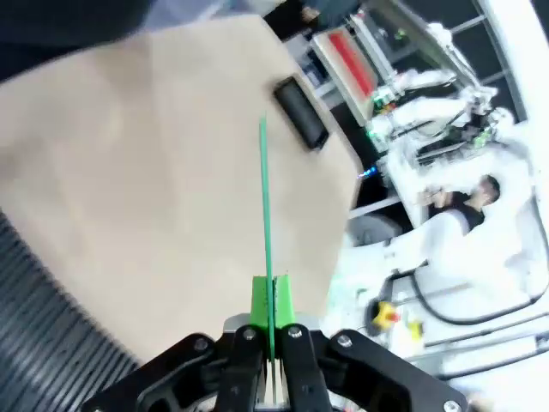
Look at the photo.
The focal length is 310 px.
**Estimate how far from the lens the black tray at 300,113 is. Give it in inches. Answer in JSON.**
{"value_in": 29.0}

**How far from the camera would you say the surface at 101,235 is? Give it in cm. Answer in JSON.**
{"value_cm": 28.7}

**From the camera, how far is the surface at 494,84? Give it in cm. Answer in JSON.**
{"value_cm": 348.0}

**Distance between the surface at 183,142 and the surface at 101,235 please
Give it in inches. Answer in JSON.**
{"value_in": 7.4}

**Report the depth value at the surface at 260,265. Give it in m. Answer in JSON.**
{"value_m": 0.470}

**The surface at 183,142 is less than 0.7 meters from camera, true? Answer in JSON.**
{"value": true}

